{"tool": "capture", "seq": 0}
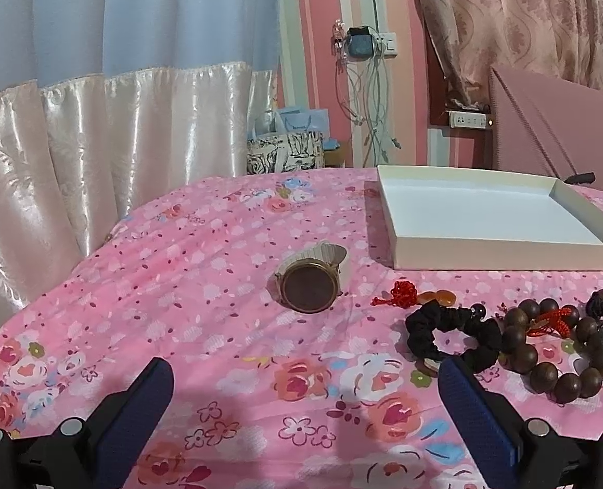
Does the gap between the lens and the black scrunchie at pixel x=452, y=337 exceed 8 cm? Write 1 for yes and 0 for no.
1
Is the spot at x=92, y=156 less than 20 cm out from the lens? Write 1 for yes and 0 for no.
0
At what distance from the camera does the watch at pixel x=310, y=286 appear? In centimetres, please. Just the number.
24.1
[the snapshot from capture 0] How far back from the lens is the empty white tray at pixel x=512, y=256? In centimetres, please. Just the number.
25.4
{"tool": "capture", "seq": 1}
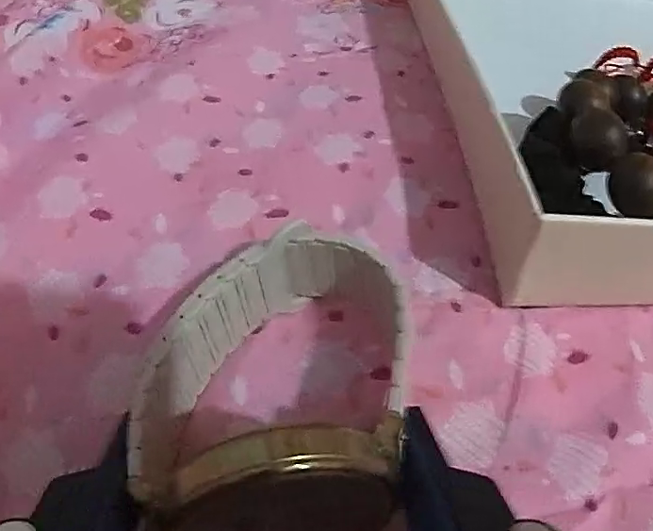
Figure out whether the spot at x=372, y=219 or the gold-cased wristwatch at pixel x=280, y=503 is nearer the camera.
gold-cased wristwatch at pixel x=280, y=503
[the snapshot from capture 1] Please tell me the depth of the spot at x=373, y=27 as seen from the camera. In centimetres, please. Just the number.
25.2
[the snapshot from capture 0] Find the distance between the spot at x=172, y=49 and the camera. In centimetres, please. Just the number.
49.4
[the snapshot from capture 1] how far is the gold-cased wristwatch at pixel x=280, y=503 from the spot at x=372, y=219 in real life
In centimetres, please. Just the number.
9.7
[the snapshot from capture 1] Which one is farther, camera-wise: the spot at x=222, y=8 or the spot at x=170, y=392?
spot at x=222, y=8
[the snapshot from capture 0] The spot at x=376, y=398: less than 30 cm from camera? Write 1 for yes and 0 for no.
1
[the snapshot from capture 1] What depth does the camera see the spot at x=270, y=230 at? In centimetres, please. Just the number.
16.7
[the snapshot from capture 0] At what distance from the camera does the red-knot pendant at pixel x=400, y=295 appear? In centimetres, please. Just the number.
23.6
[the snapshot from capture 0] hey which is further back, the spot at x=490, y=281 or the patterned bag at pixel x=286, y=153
patterned bag at pixel x=286, y=153
